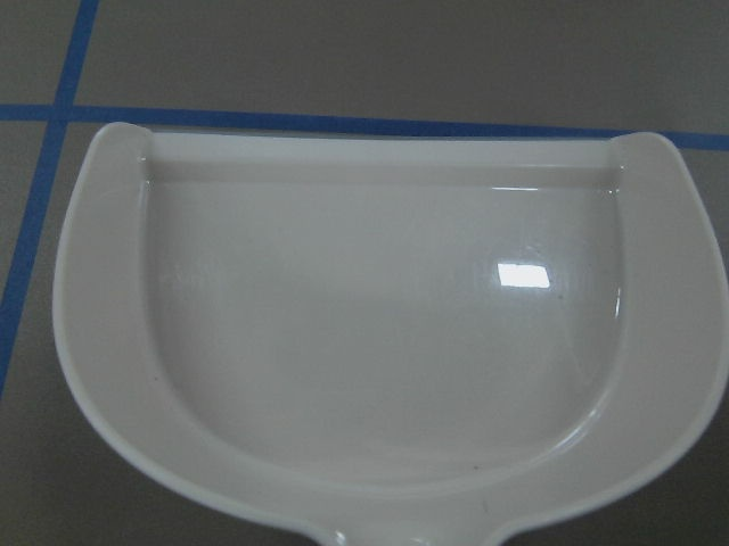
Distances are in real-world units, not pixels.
The estimated distance from point (514, 105) to point (121, 58) is 0.212 m.
The picture puts point (401, 59) at a depth of 0.292 m.
From point (436, 237) to point (436, 433) it is 0.087 m.
The picture puts point (436, 433) at a depth of 0.216 m.
